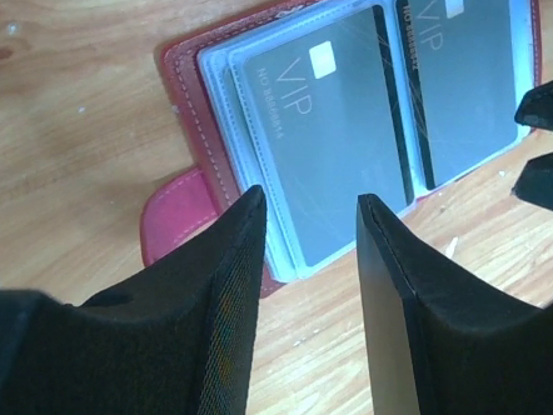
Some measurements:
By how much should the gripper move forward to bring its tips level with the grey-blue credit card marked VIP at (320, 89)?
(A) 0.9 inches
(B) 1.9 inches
(B) 1.9 inches
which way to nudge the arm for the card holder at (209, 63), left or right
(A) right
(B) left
(B) left
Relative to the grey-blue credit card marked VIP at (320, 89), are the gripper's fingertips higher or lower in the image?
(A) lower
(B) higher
(A) lower
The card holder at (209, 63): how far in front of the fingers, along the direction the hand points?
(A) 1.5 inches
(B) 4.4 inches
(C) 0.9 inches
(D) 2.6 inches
(A) 1.5 inches
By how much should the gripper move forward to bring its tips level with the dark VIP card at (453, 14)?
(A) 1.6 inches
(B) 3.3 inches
(B) 3.3 inches
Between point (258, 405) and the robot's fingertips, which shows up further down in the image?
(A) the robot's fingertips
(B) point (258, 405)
(B) point (258, 405)
